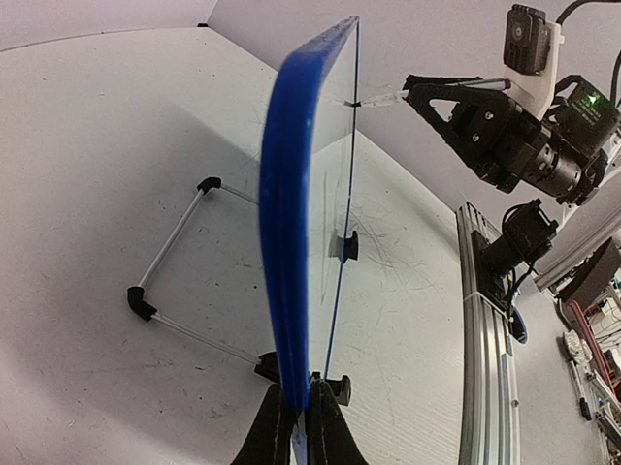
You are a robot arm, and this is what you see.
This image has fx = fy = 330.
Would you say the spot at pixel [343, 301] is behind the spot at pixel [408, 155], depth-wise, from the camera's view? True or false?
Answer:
false
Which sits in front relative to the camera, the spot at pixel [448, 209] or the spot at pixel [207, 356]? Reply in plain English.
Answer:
Between the spot at pixel [448, 209] and the spot at pixel [207, 356], the one closer to the camera is the spot at pixel [207, 356].
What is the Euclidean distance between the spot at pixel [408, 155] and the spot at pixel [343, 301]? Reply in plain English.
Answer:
The 3D distance between the spot at pixel [408, 155] and the spot at pixel [343, 301] comes to 47.1 cm.
